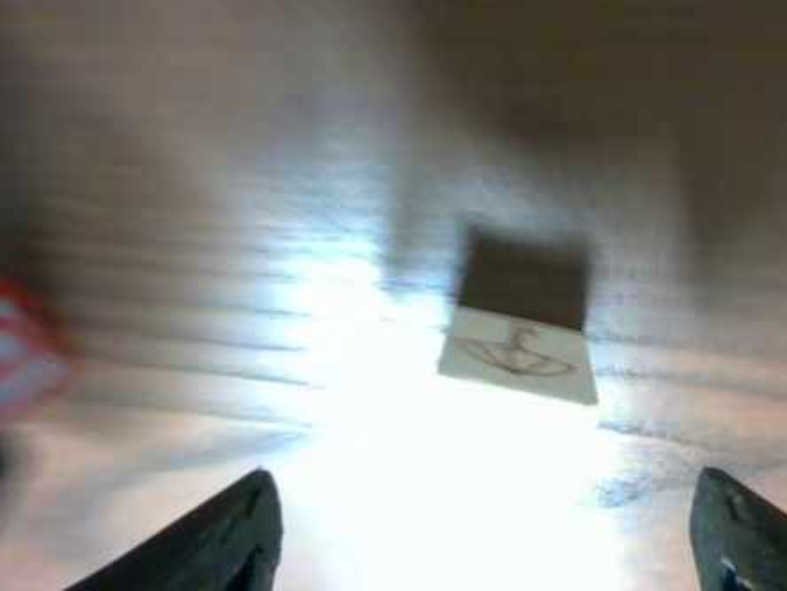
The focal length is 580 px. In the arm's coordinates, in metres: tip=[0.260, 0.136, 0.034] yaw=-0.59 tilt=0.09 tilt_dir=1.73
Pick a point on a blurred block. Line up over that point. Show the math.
Blurred block: at (518, 352)
Going straight down, the gripper lands at: (490, 383)
Gap right in the image ≈ 0.007 m
Gap up in the image ≈ 0.013 m
Image right, in the arm's axes = (cos(yaw), sin(yaw)) = (cos(-0.59), sin(-0.59)) = (0.831, -0.556)
Image up, in the arm's axes = (-sin(yaw), cos(yaw)) = (0.556, 0.831)
Move = gap right · image right + gap up · image up = 0.007 · (0.831, -0.556) + 0.013 · (0.556, 0.831) = (0.013, 0.007) m
Goal = tip + move = (0.260, 0.136) + (0.013, 0.007) = (0.273, 0.143) m
Distance to move = √(0.013² + 0.007²) = 0.015 m
Lined up to begin with (within 0.02 m)? 0.015 < 0.02, so yes
